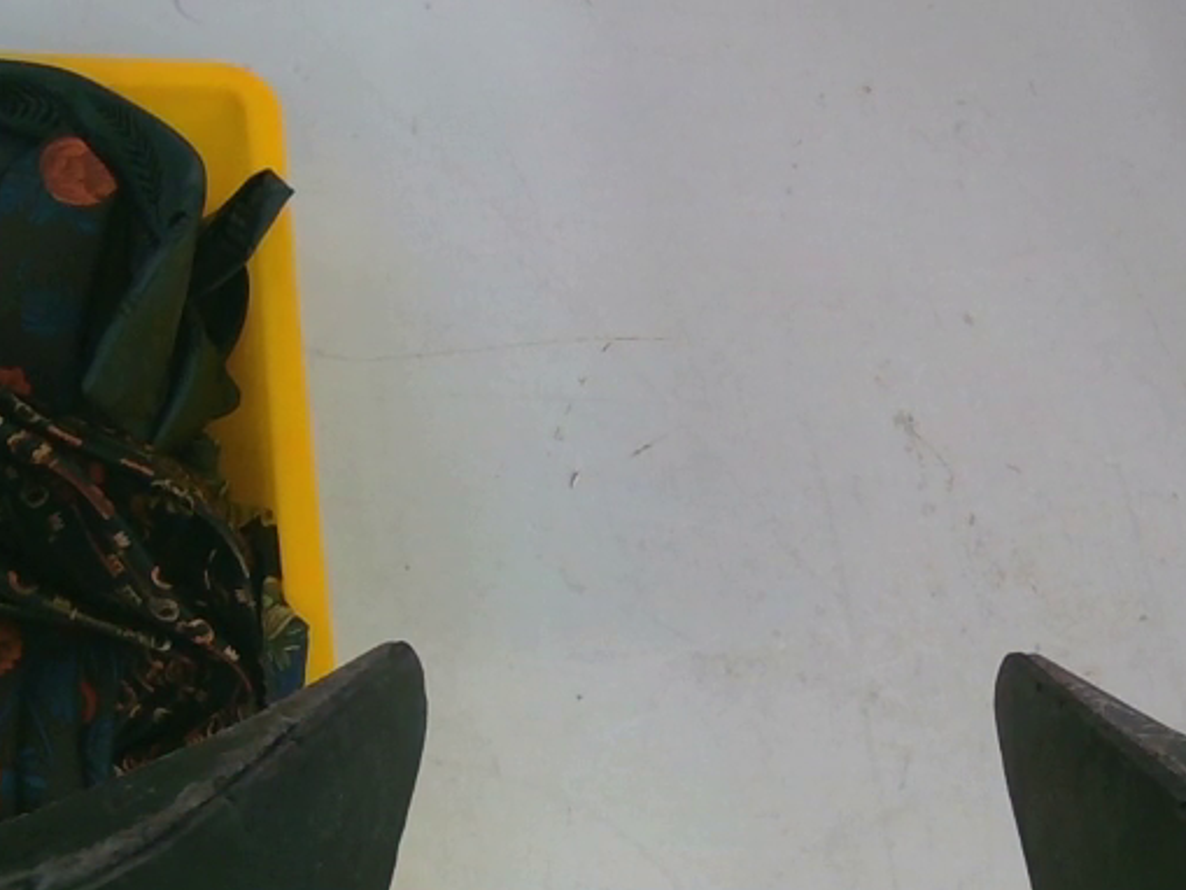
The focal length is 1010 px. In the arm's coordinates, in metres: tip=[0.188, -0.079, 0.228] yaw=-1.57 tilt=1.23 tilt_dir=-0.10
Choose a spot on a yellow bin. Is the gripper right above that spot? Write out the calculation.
Yellow bin: at (287, 460)
Where the gripper would land: (535, 806)
Offset right in the image ~ -0.088 m
Offset up in the image ~ 0.094 m
Image right, in the arm's axes = (cos(yaw), sin(yaw)) = (cos(-1.57), sin(-1.57)) = (0.001, -1.000)
Image up, in the arm's axes = (-sin(yaw), cos(yaw)) = (1.000, 0.001)
Move = offset right * image right + offset up * image up = -0.088 * (0.001, -1.000) + 0.094 * (1.000, 0.001) = (0.094, 0.088) m
Target = tip + move = (0.188, -0.079) + (0.094, 0.088) = (0.282, 0.009) m
Distance to move = sqrt(0.094**2 + 0.088**2) = 0.129 m
Lined up (within 0.02 m)? 0.129 >= 0.02, so no
